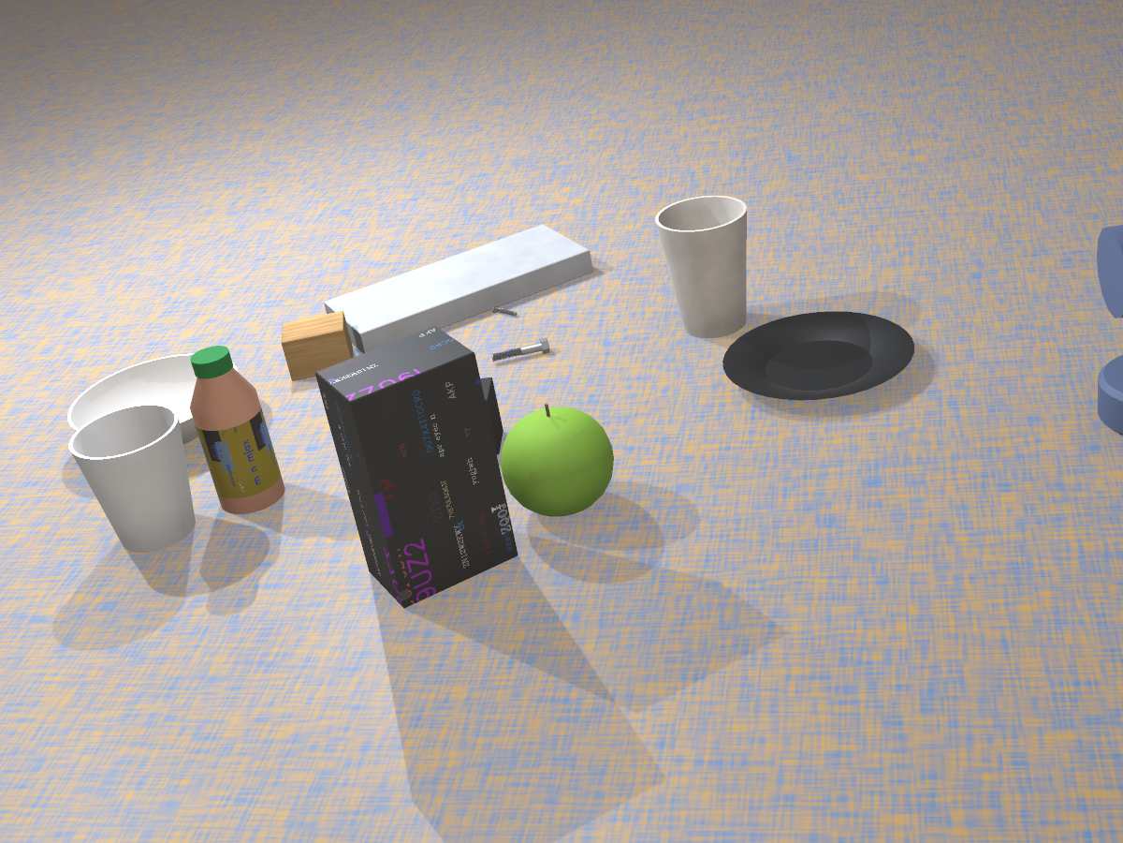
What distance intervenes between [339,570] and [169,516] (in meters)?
0.155

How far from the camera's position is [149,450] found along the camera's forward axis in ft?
3.781

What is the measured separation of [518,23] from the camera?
7.989 feet

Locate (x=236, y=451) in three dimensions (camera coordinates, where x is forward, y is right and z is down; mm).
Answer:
(1199, -253, 23)

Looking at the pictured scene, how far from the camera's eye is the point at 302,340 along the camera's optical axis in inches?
55.43

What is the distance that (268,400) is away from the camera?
1.399 m

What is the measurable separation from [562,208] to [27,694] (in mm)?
849

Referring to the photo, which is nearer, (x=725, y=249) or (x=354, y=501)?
(x=354, y=501)

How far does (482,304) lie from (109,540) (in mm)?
437

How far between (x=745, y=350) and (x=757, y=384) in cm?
6.2

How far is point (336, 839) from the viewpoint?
883 mm

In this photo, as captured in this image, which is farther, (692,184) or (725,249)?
(692,184)

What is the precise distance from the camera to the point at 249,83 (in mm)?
2387

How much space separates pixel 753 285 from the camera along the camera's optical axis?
4.734 feet

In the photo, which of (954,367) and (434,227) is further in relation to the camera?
(434,227)

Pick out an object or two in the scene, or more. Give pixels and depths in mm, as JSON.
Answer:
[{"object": "box", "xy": [419, 464], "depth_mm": 1039}, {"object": "block", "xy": [315, 344], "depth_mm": 1411}]

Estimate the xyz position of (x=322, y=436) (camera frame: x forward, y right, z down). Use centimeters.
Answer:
(132.1, -20.5, 1.2)

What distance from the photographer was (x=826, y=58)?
201.4 centimetres
